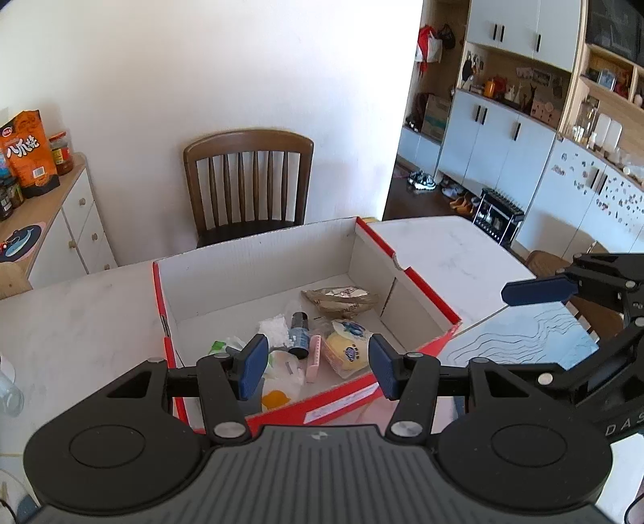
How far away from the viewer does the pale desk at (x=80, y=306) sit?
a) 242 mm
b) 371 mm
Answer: b) 371 mm
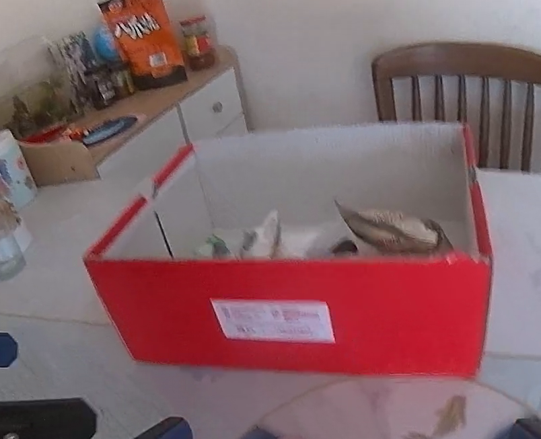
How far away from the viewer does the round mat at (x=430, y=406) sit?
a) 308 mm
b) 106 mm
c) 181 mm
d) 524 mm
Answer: a) 308 mm
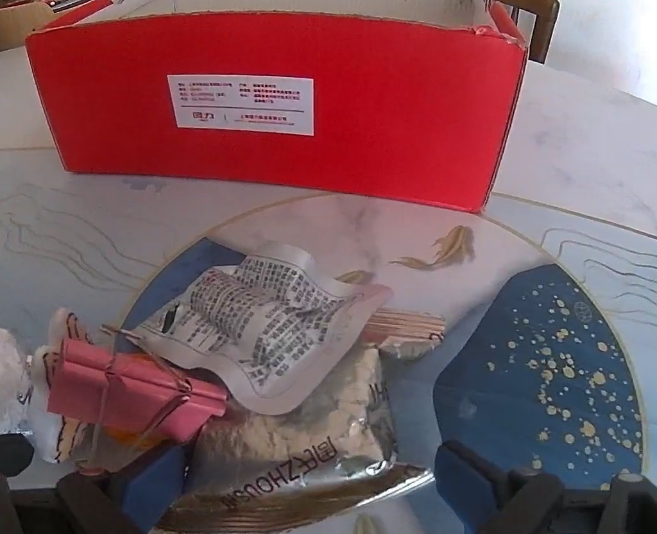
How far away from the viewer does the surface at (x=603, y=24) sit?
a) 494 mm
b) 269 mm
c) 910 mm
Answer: c) 910 mm
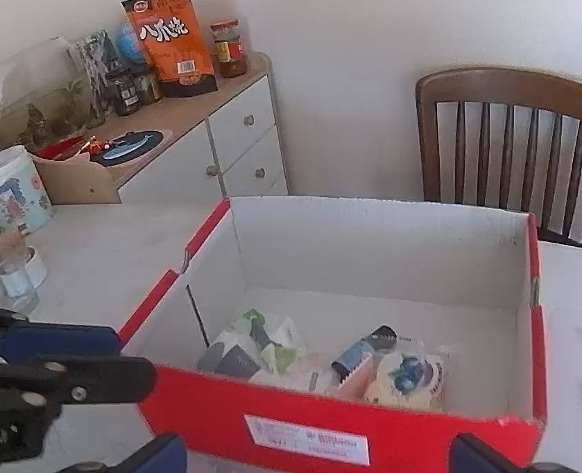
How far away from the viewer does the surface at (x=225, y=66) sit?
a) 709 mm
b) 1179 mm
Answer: b) 1179 mm
